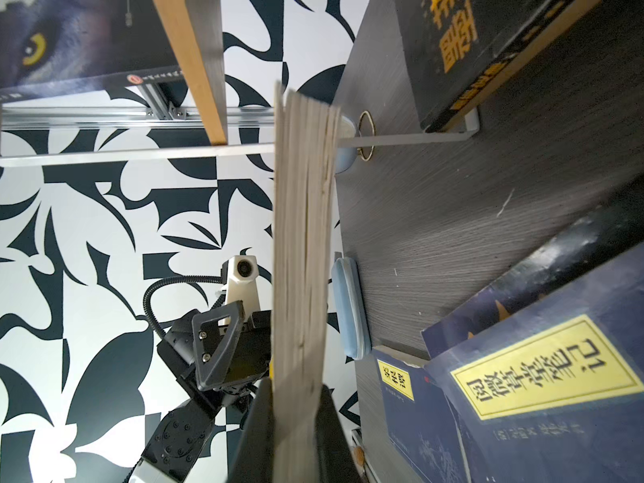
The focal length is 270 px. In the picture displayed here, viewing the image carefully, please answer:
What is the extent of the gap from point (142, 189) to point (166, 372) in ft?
1.325

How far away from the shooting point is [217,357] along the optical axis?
0.231m

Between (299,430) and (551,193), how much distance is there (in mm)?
193

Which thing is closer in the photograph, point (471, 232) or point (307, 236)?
point (307, 236)

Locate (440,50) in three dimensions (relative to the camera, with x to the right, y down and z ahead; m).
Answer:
(0.076, -0.116, 0.183)

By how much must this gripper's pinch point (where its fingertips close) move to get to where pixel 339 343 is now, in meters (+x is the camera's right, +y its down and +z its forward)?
(0.048, 0.182, 0.571)

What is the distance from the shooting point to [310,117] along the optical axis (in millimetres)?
74

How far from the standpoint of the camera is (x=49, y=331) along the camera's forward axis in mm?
545

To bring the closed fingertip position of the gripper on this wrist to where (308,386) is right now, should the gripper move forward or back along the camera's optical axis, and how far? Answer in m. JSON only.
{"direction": "back", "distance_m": 0.017}

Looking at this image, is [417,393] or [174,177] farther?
[174,177]

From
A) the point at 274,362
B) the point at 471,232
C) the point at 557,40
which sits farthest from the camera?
the point at 471,232

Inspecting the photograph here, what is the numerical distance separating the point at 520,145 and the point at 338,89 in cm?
46.8

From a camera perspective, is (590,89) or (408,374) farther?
(408,374)

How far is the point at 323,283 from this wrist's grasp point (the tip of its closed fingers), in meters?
0.044

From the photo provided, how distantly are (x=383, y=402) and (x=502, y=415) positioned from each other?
1.039 ft

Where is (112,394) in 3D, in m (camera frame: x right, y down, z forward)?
(-0.459, 0.313, 0.555)

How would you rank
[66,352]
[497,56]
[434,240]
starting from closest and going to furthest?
[497,56] < [434,240] < [66,352]

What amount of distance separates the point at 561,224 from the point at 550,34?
0.311ft

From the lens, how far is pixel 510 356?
0.529 ft

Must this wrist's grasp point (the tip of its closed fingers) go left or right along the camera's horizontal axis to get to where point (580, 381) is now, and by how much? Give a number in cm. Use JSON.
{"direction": "right", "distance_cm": 12.7}

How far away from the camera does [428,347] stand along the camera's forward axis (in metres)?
0.268

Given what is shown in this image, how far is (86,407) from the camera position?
54.2 centimetres

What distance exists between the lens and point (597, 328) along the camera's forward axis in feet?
0.417

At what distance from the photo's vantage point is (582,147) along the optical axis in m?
0.159

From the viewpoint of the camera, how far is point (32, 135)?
1.950 feet

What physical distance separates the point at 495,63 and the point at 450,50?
3.5 centimetres

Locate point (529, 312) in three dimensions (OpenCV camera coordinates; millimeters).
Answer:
(108, 35, 151)
